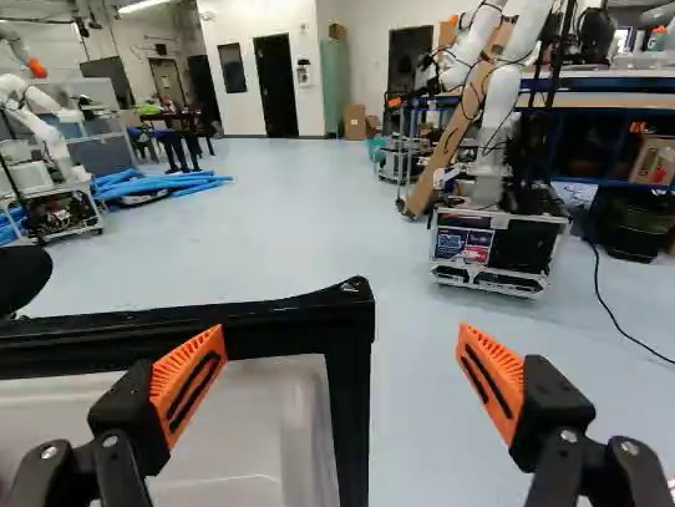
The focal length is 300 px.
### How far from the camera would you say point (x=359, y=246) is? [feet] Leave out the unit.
6.8

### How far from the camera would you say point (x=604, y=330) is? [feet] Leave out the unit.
4.1

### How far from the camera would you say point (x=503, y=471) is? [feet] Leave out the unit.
2.5

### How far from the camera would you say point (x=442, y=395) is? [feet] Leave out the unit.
3.3

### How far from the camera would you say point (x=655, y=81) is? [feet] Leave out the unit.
5.0

